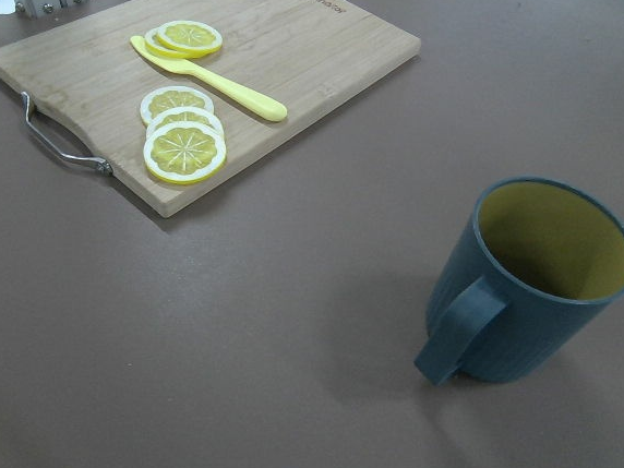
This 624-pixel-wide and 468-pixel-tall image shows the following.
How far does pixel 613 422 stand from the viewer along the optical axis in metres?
0.30

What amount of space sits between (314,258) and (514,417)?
15.6 cm

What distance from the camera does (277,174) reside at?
39.8 centimetres

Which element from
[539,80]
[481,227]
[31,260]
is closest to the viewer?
[481,227]

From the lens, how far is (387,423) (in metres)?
0.28

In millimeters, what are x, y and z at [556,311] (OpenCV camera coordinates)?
(113, 36, 236)

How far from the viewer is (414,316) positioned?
32.9 cm

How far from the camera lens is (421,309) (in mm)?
334

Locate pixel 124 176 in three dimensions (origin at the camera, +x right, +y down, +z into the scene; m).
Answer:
(-0.134, -0.041, 0.362)

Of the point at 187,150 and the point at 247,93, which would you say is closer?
the point at 187,150

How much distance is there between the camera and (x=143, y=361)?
0.949 ft

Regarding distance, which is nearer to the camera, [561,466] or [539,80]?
[561,466]

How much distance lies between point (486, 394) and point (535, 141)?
0.26 m

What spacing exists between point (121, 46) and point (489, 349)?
15.57 inches

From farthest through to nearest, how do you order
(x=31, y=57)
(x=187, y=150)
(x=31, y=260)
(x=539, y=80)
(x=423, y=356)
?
(x=539, y=80) > (x=31, y=57) > (x=187, y=150) > (x=31, y=260) > (x=423, y=356)

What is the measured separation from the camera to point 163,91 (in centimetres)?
41.3

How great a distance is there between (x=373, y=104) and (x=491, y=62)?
15.9 cm

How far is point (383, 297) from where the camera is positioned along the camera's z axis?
33.6 centimetres

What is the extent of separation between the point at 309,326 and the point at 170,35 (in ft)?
0.98

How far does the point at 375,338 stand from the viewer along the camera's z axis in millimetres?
316

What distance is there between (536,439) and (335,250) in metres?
0.17

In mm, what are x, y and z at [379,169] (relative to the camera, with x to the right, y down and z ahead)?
(54, -52, 414)

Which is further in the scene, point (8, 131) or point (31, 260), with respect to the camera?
point (8, 131)
